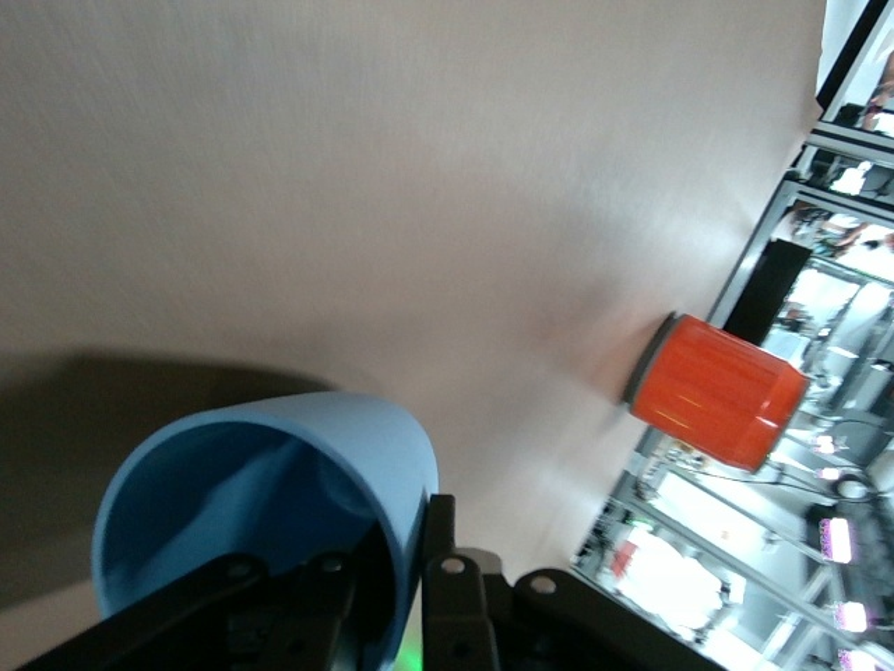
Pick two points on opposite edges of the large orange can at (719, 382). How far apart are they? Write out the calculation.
Actual span: about 16.1 cm
Edges: (688, 442), (741, 340)
Apparent span = sqrt((741 - 688)^2 + (442 - 340)^2) = 115 px
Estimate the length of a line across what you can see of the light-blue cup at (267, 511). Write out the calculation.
Actual span: about 7.2 cm
Edges: (111, 480), (417, 542)
Apparent span = sqrt((417 - 111)^2 + (542 - 480)^2) = 312 px
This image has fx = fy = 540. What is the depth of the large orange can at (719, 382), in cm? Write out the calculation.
Depth = focal length * actual span / apparent span = 540 * 16.1 / 115 = 75.6 cm
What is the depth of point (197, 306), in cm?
14.7
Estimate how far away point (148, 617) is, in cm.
9.8
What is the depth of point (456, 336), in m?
0.28
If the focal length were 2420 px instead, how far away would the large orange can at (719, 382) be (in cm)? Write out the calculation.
Depth = focal length * actual span / apparent span = 2420 * 16.1 / 115 = 338.8 cm
